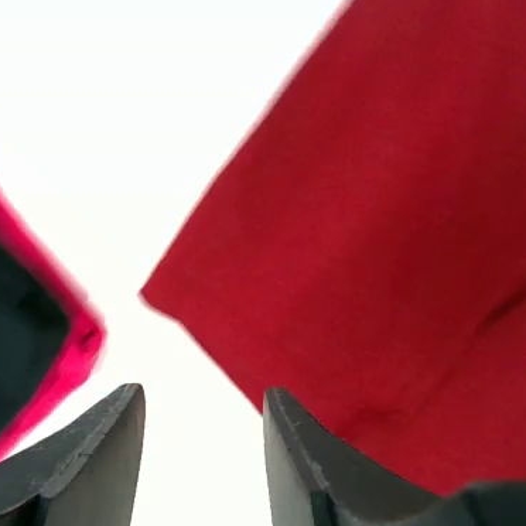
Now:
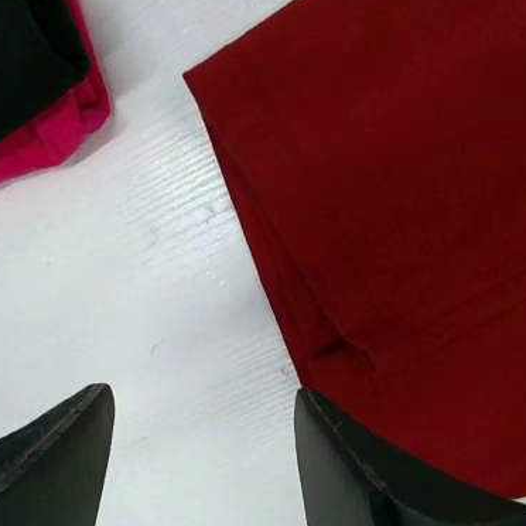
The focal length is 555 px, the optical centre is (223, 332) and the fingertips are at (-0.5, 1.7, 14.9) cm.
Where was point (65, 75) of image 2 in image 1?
[55, 337]
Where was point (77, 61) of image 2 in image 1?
[62, 321]
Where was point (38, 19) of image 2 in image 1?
[24, 313]
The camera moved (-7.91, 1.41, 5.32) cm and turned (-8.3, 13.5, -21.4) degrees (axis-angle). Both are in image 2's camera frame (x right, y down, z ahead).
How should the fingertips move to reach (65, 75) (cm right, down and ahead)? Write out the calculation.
Match in image 1: (55, 337)
Lens distortion: small
Corrected for the turn = (55, 337) rotated by (8.3, -13.5, 21.4) degrees = (-76, 158)
Disparity in x = -76 - 65 = -141 px
Pixels from centre = -76 - 223 = -299 px
Depth = (focal length · move right - pixels from centre · move ahead) / disparity = (555 · (-7.91) - (-299) · 5.32) / (-141) = (-4390.05 - (-1590.68)) / (-141) = -2799.37 / (-141) = 19.9 cm
Right of the camera = (x - centre x) · depth / focal length = (65 - 223) · 19.9 / 555 = -5.7 cm
Down from the camera = (y - centre y) · depth / focal length = (75 - 332) · 19.9 / 555 = -9.2 cm
Offset = (right, down, depth) - fingertips = (-5.7, -9.2, 19.9) - (-0.5, 1.7, 14.9) = (-5.2, -10.9, 5.0) cm
Is that point where the fingertips would close? no
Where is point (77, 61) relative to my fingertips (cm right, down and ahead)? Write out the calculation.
Match in image 1: (62, 321)
Lens distortion: small
Corrected for the turn = (62, 321) rotated by (8.3, -13.5, 21.4) degrees = (-62, 144)
Disparity in x = -62 - 77 = -139 px
Pixels from centre = -62 - 223 = -285 px
Depth = (focal length · move right - pixels from centre · move ahead) / disparity = (555 · (-7.91) - (-285) · 5.32) / (-139) = (-4390.05 - (-1516.2)) / (-139) = -2873.85 / (-139) = 20.7 cm
Right of the camera ≈ -5.5 cm
Down from the camera ≈ -10.2 cm
Offset = (right, down, depth) - fingertips = (-5.5, -10.2, 20.7) - (-0.5, 1.7, 14.9) = (-5.0, -11.9, 5.8) cm
Is that point where the fingertips would close? no
